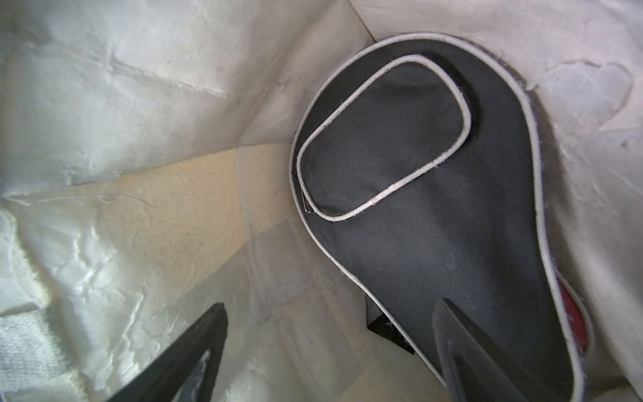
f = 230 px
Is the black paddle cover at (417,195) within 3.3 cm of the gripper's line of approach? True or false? false
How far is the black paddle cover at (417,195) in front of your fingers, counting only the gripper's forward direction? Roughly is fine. 0.10 m
